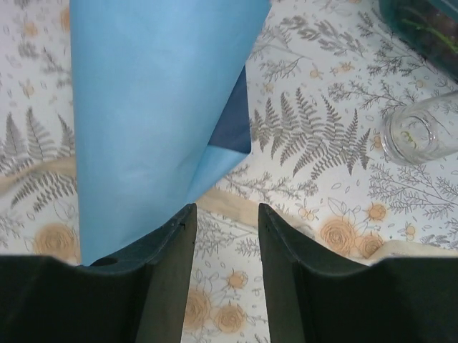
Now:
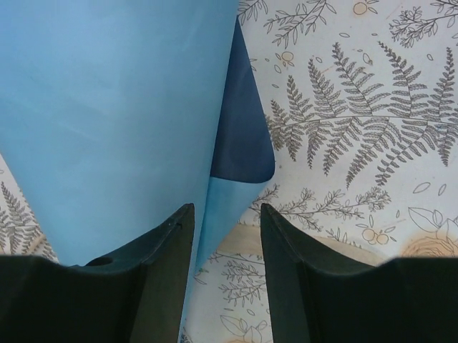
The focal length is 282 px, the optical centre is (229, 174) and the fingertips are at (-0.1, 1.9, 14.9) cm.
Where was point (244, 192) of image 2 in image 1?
[228, 159]
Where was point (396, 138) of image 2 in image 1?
[325, 151]
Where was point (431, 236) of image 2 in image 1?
[339, 219]
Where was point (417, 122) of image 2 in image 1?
[337, 145]
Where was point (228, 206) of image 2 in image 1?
[215, 167]
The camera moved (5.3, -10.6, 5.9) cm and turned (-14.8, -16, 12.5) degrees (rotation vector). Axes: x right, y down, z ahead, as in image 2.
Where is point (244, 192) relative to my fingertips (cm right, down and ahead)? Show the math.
Same point in image 1: (228, 159)
Lens distortion: small
With the camera's turn undone = (228, 159) rotated by (14.8, 16, -12.5) degrees = (298, 73)
Disparity in y = 73 - 192 = -119 px
Pixels from centre = 73 - 174 = -101 px
Depth = (focal length * move down - pixels from centre * move ahead) / disparity = (282 * (-10.6) - (-101) * 5.9) / (-119) = (-2989.2 - (-595.9)) / (-119) = -2393.3 / (-119) = 20.1 cm
Right of the camera = (x - centre x) * depth / focal length = (244 - 229) * 20.1 / 282 = 1.1 cm
Down from the camera = (y - centre y) * depth / focal length = (192 - 174) * 20.1 / 282 = 1.3 cm
From the fingertips = (right, down, depth) - fingertips = (1.1, 1.3, 20.1) - (-0.1, 1.9, 14.9) = (1.2, -0.6, 5.2) cm
Between the fingers? no
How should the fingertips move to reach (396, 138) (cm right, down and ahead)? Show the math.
Same point in image 1: (325, 151)
Lens distortion: small
With the camera's turn undone = (325, 151) rotated by (14.8, 16, -12.5) degrees = (418, 29)
Disparity in y = 29 - 138 = -109 px
Pixels from centre = 29 - 174 = -145 px
Depth = (focal length * move down - pixels from centre * move ahead) / disparity = (282 * (-10.6) - (-145) * 5.9) / (-109) = (-2989.2 - (-855.5)) / (-109) = -2133.7 / (-109) = 19.6 cm
Right of the camera ≈ 11.8 cm
Down from the camera ≈ -2.5 cm
From the fingertips = (right, down, depth) - fingertips = (11.8, -2.5, 19.6) - (-0.1, 1.9, 14.9) = (11.9, -4.4, 4.7) cm
Between the fingers? no
